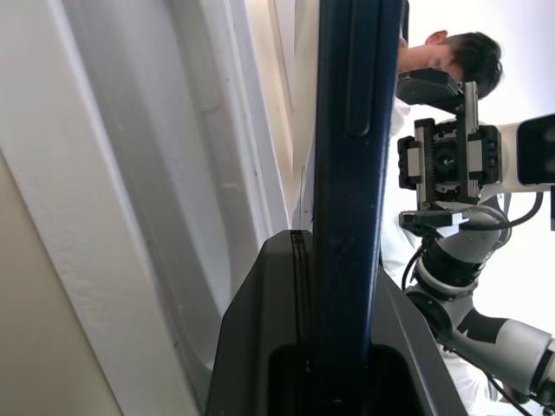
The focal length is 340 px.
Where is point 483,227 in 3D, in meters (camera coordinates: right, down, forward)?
(0.180, 0.016, 0.296)

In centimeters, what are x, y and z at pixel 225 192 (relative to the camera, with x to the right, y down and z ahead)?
(-2.7, -0.8, 17.4)

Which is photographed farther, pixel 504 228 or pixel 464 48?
pixel 464 48

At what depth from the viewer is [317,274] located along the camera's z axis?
0.056m

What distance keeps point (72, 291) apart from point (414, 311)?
0.268ft

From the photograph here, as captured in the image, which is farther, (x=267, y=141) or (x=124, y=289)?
(x=267, y=141)

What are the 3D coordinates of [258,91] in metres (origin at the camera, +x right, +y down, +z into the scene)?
(-0.011, -0.069, 0.199)

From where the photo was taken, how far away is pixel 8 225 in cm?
7.4

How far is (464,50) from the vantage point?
863 millimetres

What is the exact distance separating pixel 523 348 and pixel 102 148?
412mm

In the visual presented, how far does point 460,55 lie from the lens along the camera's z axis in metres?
0.864

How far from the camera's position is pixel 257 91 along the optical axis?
0.649 feet

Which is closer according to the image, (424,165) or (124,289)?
(124,289)

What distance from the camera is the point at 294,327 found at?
0.061 m

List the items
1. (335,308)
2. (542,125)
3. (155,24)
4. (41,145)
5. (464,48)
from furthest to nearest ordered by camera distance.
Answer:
(464,48), (542,125), (155,24), (41,145), (335,308)

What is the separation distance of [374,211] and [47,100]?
7.6 centimetres

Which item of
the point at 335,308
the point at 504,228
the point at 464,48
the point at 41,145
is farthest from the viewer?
the point at 464,48

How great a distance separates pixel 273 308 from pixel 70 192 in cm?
5.7

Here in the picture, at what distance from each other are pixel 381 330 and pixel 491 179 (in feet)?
0.623

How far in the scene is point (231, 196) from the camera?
0.580ft

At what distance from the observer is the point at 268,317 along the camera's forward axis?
0.206ft

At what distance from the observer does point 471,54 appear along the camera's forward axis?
856 mm
